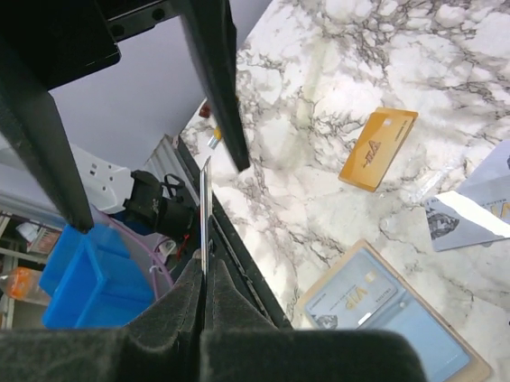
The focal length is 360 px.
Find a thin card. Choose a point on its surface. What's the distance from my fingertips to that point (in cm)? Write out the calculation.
Where the fingertips would meet: at (209, 265), depth ≈ 14.9 cm
Thin card: at (358, 289), depth ≈ 36.3 cm
Forward = object depth − fingertip depth = 36.3 − 14.9 = 21.4 cm
Right of the fingertips ≈ 14.5 cm
Down from the fingertips ≈ 5.3 cm
Straight-line distance = √(forward² + right² + down²) = √(21.4² + 14.5² + 5.3²) = 26.4 cm
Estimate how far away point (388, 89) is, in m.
0.417
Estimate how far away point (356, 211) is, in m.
0.397
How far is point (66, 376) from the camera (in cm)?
3.1
